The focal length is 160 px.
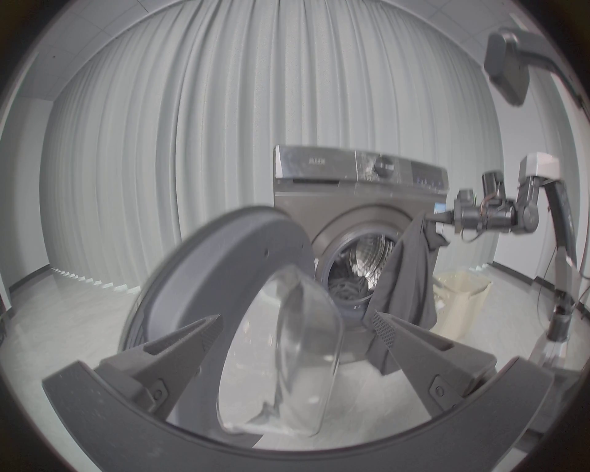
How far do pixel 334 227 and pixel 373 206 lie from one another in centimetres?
13.1

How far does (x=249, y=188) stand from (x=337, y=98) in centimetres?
77.5

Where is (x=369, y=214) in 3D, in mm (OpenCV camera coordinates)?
(215, -61, 435)

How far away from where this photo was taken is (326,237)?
44.6 centimetres

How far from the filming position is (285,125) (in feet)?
2.749

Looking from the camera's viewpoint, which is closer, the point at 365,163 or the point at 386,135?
the point at 365,163

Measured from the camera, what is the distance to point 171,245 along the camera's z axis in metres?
0.906

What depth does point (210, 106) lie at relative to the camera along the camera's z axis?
705 millimetres

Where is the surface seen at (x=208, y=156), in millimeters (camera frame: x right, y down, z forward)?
(-511, -464, 805)

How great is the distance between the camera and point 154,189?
785 millimetres

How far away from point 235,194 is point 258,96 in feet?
2.029

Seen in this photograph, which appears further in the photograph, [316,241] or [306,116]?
[306,116]

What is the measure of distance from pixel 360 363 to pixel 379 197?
2.394 feet

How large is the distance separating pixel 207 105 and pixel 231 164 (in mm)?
409

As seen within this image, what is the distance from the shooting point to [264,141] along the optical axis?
0.824 m

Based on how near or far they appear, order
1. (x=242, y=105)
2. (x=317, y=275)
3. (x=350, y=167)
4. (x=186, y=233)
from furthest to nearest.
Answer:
(x=186, y=233) → (x=242, y=105) → (x=317, y=275) → (x=350, y=167)

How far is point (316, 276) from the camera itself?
1.541 feet

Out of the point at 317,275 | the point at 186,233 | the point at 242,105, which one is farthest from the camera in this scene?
the point at 186,233

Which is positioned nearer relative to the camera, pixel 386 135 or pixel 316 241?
pixel 316 241

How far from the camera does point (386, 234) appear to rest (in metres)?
0.444

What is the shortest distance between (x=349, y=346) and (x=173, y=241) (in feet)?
3.811

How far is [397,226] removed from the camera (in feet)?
1.476

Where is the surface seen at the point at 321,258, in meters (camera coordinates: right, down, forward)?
(0.076, 0.069, 0.461)
